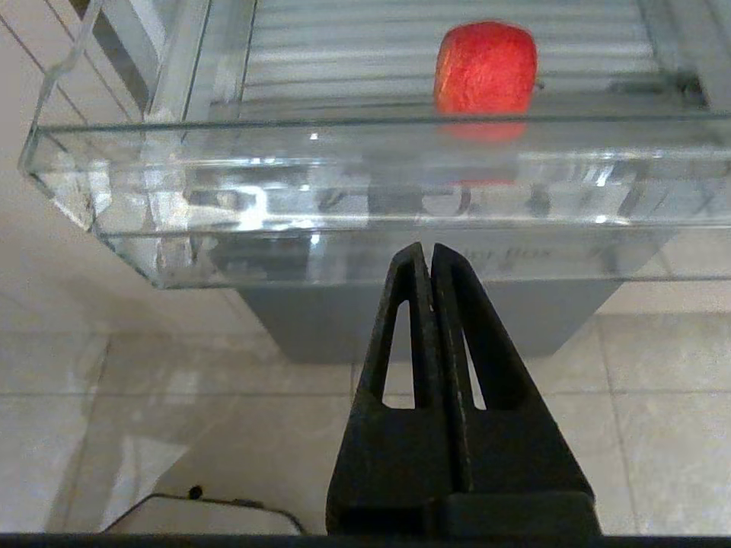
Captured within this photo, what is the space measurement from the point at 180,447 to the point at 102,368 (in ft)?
0.926

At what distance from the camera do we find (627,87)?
1.456 ft

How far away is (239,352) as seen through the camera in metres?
1.188

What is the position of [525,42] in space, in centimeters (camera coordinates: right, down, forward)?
(10.8, -15.6, 32.5)

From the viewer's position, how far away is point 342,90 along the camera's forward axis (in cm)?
45.8

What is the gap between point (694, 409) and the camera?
1.057 meters

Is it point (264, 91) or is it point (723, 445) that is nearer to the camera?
point (264, 91)

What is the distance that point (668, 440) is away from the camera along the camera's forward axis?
104.4cm

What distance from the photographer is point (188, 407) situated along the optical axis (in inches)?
45.88

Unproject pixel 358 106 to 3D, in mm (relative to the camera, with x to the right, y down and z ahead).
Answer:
(-6, -156, 457)

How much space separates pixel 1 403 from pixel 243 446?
62.0cm

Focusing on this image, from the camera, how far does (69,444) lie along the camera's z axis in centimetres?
117.2

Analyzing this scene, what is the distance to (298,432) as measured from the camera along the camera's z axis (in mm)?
1110

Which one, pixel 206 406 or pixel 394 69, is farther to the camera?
pixel 206 406

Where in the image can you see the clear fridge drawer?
[400,199]

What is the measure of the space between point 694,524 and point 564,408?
34.0 centimetres

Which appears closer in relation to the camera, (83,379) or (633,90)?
(633,90)

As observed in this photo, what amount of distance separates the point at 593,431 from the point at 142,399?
104.5 centimetres
